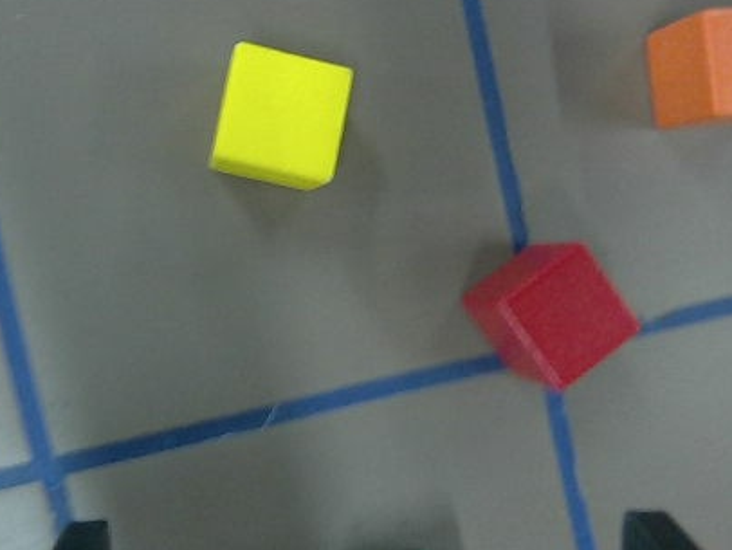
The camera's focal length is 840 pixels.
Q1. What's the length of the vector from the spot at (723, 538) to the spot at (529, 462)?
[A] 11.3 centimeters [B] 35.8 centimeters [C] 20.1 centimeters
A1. A

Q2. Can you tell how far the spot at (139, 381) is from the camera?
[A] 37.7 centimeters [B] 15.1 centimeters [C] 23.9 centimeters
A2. A

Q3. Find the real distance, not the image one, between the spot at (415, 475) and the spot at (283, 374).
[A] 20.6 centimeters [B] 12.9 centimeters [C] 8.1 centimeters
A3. C

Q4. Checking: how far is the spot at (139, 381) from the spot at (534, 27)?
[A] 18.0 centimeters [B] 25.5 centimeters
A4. B

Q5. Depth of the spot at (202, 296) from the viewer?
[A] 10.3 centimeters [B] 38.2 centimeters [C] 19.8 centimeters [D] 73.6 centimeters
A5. B

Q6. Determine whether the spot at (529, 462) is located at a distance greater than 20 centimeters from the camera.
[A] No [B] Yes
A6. B

